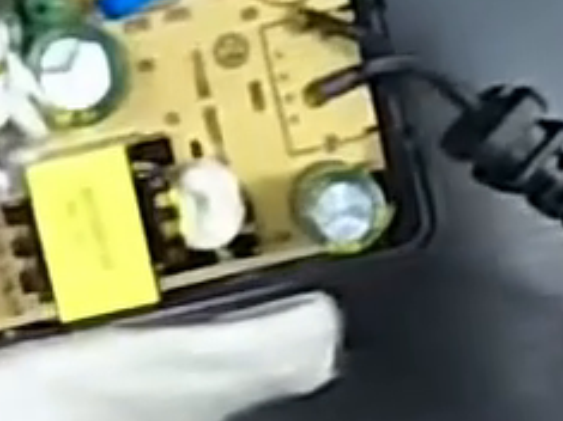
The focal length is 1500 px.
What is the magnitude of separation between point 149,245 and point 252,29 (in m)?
0.03

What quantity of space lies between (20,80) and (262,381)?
0.132 ft

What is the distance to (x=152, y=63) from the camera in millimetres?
154

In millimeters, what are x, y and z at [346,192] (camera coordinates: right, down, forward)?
(6, -2, 143)

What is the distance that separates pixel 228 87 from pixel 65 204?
0.02 meters

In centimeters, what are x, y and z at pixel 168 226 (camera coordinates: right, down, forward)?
(-1.1, 0.2, 14.5)

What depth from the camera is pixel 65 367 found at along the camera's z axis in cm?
14.8

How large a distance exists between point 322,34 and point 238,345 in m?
0.03

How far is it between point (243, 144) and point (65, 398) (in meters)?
0.03

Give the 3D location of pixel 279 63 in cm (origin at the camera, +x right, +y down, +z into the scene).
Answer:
(0.0, -1.5, 15.6)

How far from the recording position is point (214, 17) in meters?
0.15

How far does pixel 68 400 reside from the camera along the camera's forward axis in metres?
0.15

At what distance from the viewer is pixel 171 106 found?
15.5 cm

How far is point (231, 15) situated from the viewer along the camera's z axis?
15.5 centimetres

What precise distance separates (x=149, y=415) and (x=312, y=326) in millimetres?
19

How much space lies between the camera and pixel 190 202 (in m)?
0.15

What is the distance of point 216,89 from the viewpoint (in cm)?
15.5

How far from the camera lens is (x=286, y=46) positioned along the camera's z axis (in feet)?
0.51
